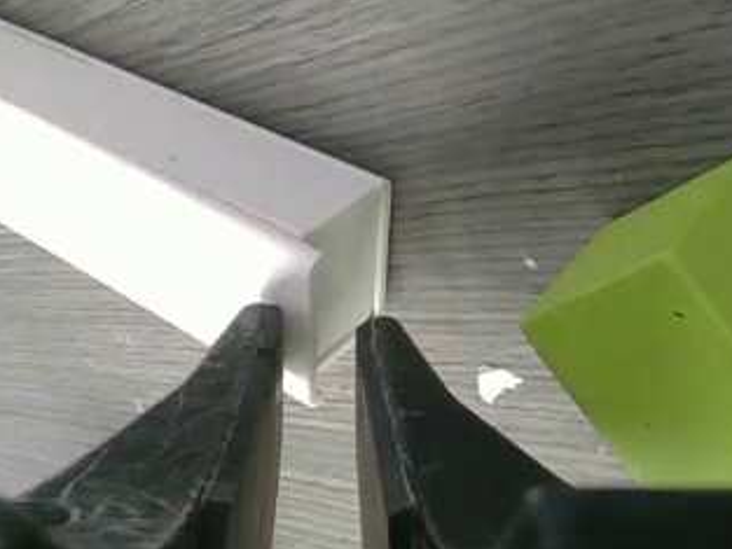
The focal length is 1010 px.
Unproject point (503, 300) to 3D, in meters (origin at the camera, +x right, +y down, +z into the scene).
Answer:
(0.021, 0.004, 0.158)

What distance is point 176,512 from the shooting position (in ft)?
0.249

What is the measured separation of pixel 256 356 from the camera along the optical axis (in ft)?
0.398

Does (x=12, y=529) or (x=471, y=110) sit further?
(x=471, y=110)

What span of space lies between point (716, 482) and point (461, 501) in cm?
5.0

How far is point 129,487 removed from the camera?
0.268 feet

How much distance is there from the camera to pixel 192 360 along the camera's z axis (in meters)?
0.227

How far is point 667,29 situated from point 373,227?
0.056 meters

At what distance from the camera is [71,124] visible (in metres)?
0.164

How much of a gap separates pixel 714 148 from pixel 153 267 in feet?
0.285

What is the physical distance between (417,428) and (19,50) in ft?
0.412

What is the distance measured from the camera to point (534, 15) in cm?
12.8

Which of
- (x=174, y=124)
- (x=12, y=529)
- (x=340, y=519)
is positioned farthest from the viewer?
(x=340, y=519)

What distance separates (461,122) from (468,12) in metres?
0.017

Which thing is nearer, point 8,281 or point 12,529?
point 12,529

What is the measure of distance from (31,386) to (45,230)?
5.00 inches

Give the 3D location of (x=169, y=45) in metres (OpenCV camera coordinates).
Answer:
(-0.035, -0.040, 0.174)

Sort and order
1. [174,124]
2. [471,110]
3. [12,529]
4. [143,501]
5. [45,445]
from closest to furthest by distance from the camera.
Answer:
[12,529] < [143,501] < [471,110] < [174,124] < [45,445]

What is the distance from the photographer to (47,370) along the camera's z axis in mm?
277

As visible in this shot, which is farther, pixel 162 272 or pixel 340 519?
pixel 340 519

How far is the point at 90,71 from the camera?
0.591 ft

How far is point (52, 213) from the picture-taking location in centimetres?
17.5

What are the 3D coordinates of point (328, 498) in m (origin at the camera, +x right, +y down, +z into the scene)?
(-0.008, 0.048, 0.221)
